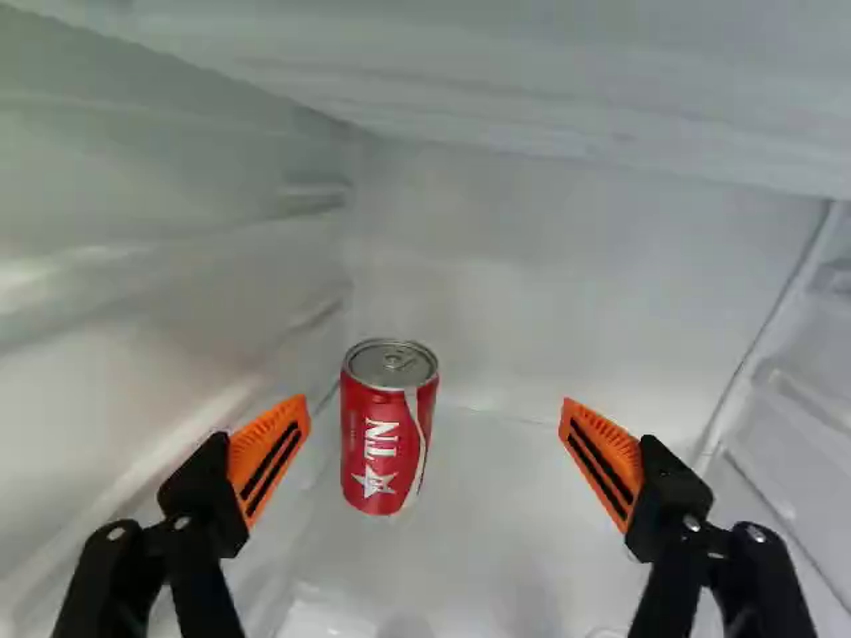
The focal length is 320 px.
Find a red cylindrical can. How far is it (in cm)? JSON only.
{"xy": [388, 439], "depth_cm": 17.5}
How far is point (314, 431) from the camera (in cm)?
28.3
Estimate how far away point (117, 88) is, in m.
0.093
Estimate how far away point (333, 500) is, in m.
0.336
